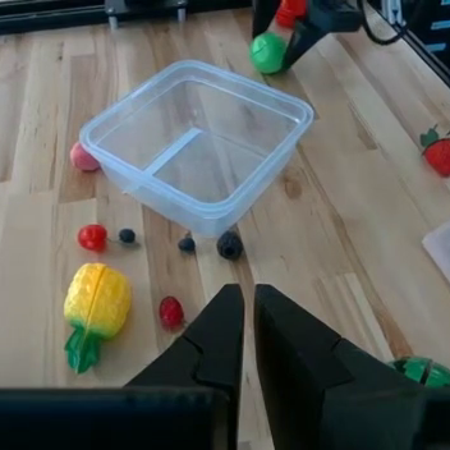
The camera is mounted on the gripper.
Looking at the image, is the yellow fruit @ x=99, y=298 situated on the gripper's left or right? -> left
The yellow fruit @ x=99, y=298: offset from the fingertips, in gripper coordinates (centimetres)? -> left: 9.7 / down: 9.4 / forward: 17.4
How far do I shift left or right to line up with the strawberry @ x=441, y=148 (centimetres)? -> right: 22.0
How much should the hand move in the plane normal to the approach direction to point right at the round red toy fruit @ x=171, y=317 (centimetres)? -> left: 4.6 / down: 11.8
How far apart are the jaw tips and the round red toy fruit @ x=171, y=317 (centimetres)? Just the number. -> 22.7
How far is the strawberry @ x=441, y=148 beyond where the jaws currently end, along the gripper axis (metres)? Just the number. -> 0.332
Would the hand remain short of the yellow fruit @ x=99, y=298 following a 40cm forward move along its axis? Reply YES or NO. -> NO
